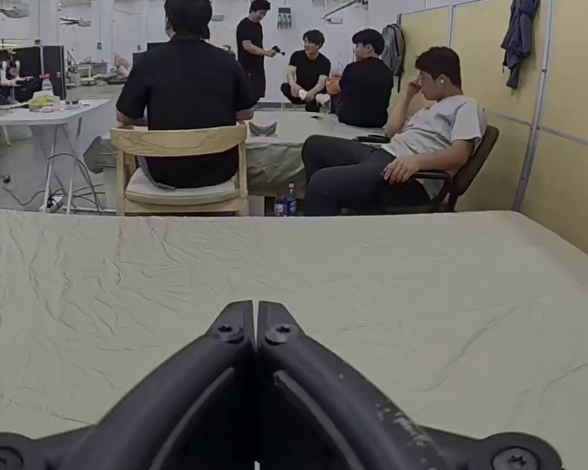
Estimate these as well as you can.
How long would a straight line from the spot at pixel [2, 219] to the spot at pixel [483, 178] be?
1. 1.1 metres
2. 4.3 metres
3. 0.6 metres
4. 2.2 metres
Answer: 4
How far into the scene is the spot at pixel [144, 29], counting from the camera?
1. 11.2 metres
2. 6.5 metres
Answer: 2
What's the range from the camera to the spot at pixel [395, 55]?
1. 1.4 metres
2. 4.1 metres
3. 2.9 metres
4. 2.0 metres
Answer: 3
Can you tell if the spot at pixel [144, 66] is closer to the camera than the spot at pixel [483, 178]?
1. Yes
2. No
Answer: 1
Depth reading at the spot at pixel [501, 429]?
1. 0.5 metres
2. 0.3 metres
Answer: 1
The spot at pixel [2, 219] is how far from the camera?
1. 2.7 metres
2. 1.6 metres
3. 1.0 metres
4. 4.5 metres
Answer: 3
Find the depth of the spot at pixel [191, 190].
1. 0.7 metres
2. 1.4 metres
Answer: 2
